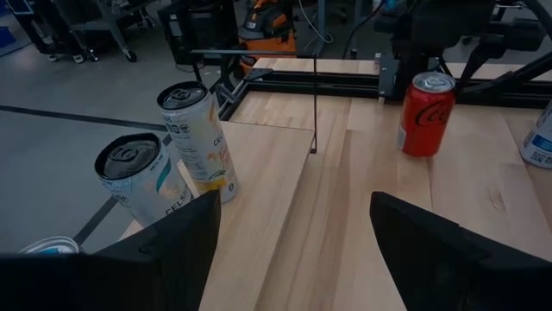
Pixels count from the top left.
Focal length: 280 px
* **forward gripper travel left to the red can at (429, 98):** 0.287 m.
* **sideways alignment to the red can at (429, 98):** Right by 0.196 m.
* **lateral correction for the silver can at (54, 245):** Left.
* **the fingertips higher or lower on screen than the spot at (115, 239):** Higher.
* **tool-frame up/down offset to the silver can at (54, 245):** Down by 0.070 m.
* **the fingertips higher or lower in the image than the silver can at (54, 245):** Higher.
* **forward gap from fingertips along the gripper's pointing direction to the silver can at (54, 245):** 0.066 m.
